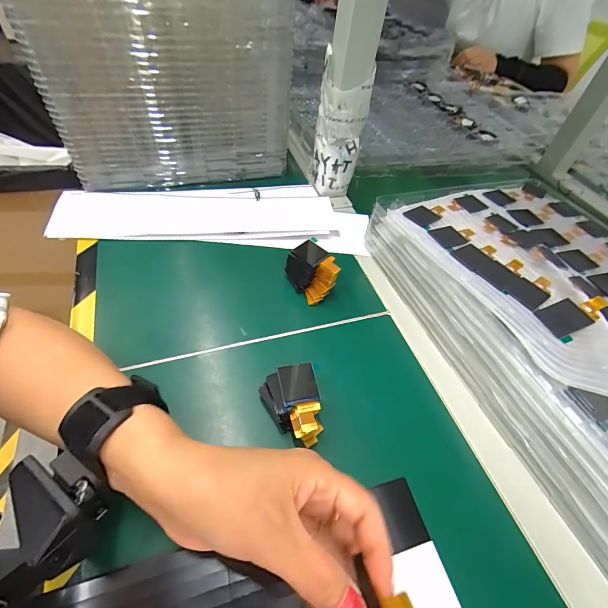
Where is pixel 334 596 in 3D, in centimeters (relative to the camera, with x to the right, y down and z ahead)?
(1.3, 12.6, 14.8)

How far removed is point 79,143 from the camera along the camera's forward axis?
393mm

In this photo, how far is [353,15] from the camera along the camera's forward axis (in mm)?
341

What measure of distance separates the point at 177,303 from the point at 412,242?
0.265 metres

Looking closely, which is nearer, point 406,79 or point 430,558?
point 430,558

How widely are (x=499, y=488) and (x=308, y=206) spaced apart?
1.269 feet

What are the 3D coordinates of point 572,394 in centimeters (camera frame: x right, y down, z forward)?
(19.4, 6.5, 24.8)

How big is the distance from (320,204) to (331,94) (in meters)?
0.133

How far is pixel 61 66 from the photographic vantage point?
346 mm

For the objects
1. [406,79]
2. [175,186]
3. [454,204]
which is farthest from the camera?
[406,79]

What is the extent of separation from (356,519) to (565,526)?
0.608ft

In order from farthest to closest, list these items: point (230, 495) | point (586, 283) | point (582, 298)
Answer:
1. point (586, 283)
2. point (582, 298)
3. point (230, 495)

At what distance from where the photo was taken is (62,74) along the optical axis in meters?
0.352

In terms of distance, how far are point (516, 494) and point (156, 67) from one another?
1.693ft

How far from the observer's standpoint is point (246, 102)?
1.361ft

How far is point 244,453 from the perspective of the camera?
0.184 metres

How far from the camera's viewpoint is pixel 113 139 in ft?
1.336

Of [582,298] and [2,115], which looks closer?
[582,298]

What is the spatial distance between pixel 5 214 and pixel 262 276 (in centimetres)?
71.5

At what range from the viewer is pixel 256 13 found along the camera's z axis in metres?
0.361

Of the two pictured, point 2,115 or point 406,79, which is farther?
point 2,115

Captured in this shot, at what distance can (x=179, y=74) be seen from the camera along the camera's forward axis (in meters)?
0.371

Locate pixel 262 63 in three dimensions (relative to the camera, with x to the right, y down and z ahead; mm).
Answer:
(-48, -279, 398)
